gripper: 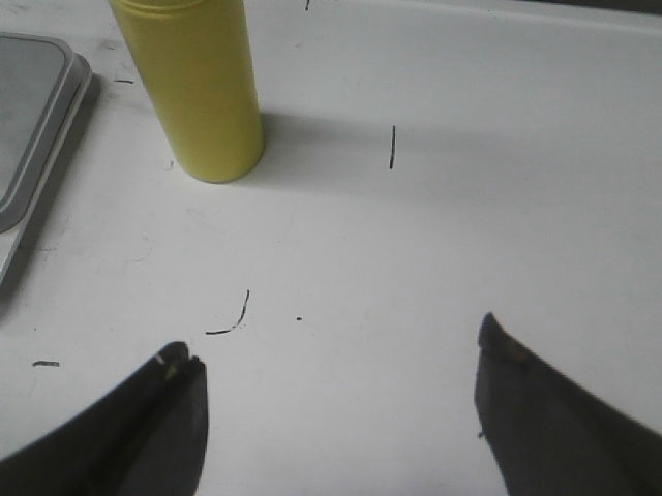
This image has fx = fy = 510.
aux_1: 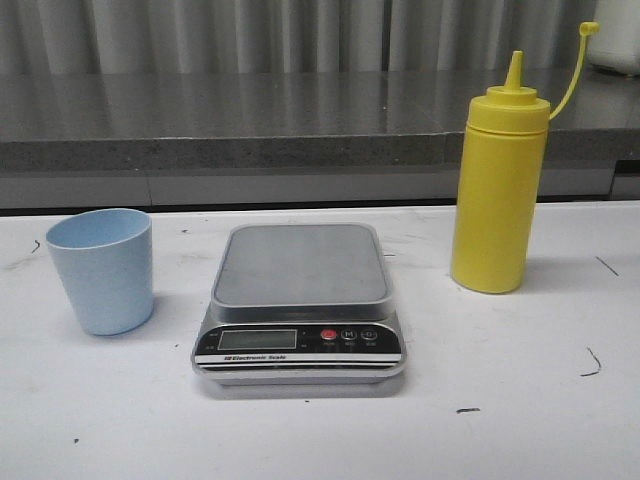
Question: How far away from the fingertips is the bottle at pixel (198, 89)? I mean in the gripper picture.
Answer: 20.0 centimeters.

